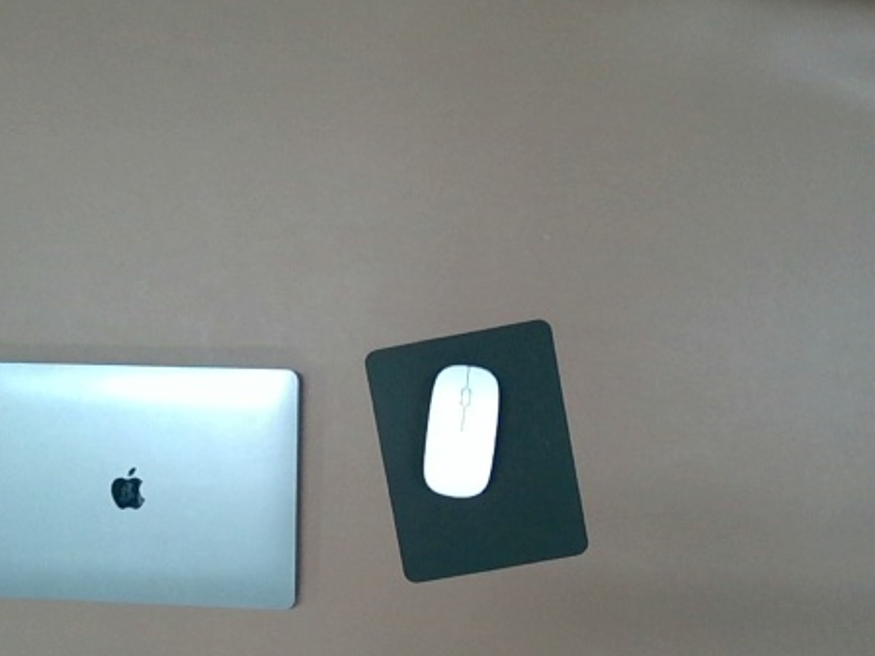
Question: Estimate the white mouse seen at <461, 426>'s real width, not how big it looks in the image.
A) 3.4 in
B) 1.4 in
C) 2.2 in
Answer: C

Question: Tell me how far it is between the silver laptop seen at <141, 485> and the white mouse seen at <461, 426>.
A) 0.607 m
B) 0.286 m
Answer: B

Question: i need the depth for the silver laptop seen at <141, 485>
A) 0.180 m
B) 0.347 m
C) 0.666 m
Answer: C

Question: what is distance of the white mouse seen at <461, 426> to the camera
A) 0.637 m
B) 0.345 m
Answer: A

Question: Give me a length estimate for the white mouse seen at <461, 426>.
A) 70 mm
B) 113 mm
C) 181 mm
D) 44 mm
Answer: B

